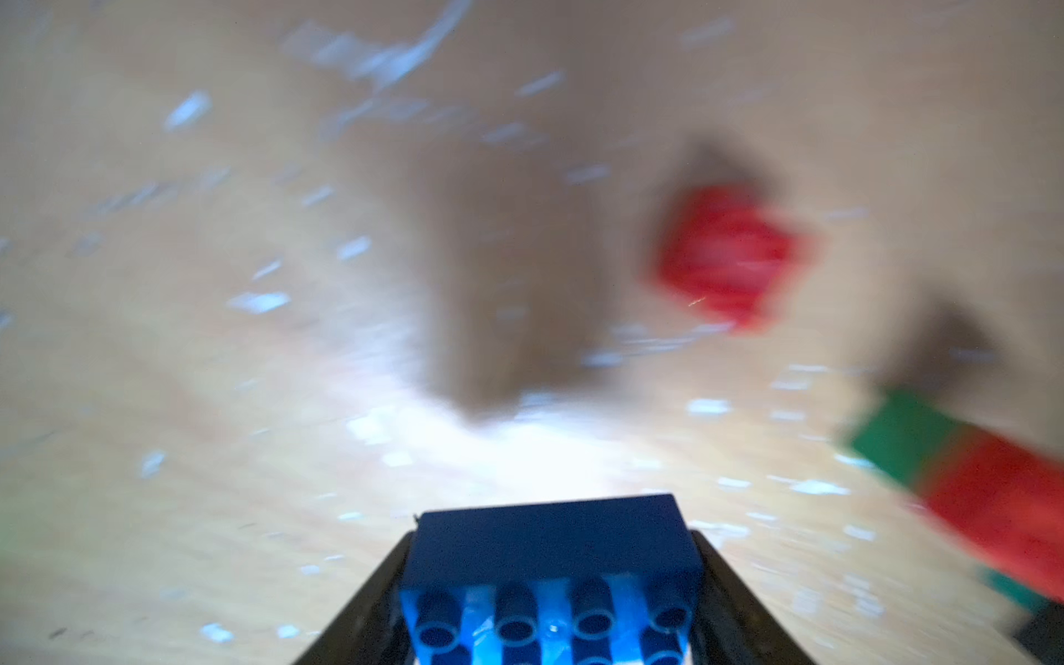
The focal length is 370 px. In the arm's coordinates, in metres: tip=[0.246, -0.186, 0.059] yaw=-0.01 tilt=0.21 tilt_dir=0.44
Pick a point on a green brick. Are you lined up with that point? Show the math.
Green brick: pixel (903, 437)
Where the gripper would land: (545, 547)
Error right in the image: about 0.148 m
Error up in the image: about -0.007 m (measured in the arm's xy plane; from this camera angle, the point appears above the landing spot)
Image right, in the arm's axes = (cos(yaw), sin(yaw)) = (cos(-0.01), sin(-0.01)) = (1.000, -0.010)
Image up, in the arm's axes = (-sin(yaw), cos(yaw)) = (0.010, 1.000)
Move = error right * image right + error up * image up = 0.148 * (1.000, -0.010) + (-0.007) * (0.010, 1.000) = (0.148, -0.008) m
Goal = tip + move = (0.246, -0.186) + (0.148, -0.008) = (0.394, -0.194) m
Distance to move = sqrt(0.148^2 + (-0.008)^2) = 0.148 m
Lined up (within 0.02 m)? 0.148 >= 0.02, so no
